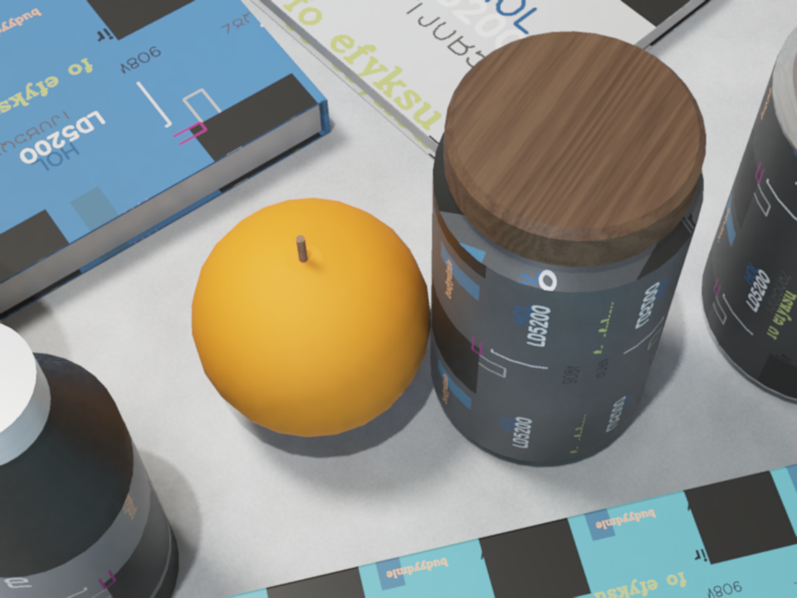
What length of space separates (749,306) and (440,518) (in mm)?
109

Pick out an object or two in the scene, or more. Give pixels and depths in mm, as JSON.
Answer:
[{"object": "jar", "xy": [559, 238], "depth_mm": 301}]

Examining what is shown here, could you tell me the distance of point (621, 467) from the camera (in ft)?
1.333

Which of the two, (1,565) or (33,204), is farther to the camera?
(33,204)

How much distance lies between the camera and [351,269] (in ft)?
1.211

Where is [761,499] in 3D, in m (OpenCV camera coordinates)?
(0.091, 0.050, 0.340)

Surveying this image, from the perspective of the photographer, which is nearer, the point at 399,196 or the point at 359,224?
the point at 359,224

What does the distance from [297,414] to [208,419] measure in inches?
2.05

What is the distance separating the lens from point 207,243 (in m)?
0.448

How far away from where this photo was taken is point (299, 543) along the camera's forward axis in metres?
0.396

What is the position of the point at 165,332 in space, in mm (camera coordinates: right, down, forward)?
(-74, 11, 432)

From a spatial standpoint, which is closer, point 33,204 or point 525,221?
point 525,221

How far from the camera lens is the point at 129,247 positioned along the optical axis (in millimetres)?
448

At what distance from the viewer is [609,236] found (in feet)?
0.987

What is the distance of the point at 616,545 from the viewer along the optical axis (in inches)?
13.18

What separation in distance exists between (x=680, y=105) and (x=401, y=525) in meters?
0.153

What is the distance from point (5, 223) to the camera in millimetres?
431

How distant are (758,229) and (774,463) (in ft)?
0.260
